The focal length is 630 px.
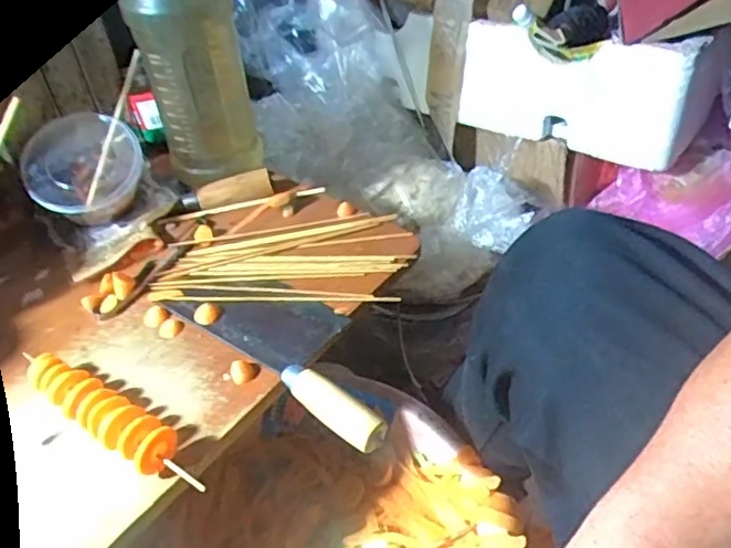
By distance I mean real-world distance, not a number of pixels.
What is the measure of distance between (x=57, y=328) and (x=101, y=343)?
48mm

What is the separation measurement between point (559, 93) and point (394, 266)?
520 millimetres

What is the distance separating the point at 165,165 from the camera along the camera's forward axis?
766 mm

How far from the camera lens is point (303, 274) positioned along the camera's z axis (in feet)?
2.10

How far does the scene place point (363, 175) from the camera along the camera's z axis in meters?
0.91

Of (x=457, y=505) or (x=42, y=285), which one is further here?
(x=42, y=285)

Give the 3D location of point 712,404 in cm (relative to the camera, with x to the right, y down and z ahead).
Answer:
(14.7, 5.5, 26.7)

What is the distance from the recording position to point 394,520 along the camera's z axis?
1.935 feet

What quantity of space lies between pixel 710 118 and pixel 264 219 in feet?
2.09

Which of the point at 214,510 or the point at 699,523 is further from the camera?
the point at 214,510

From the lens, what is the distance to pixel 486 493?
56.2cm

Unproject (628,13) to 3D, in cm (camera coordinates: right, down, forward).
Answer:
(31.2, -30.8, 74.7)

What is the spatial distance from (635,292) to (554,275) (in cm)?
4.4

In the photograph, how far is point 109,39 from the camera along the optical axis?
2.293 ft

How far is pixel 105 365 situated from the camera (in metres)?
0.56

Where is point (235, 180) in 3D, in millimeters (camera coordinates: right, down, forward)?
(-143, -102, 693)

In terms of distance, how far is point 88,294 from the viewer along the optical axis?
2.011 ft

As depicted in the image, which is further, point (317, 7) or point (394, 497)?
point (317, 7)

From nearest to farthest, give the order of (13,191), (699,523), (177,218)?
(699,523) → (13,191) → (177,218)

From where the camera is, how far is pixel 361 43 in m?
0.91

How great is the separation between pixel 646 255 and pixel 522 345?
0.09 m

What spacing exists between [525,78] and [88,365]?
28.65 inches

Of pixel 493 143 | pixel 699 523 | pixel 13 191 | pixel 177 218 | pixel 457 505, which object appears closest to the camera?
pixel 699 523
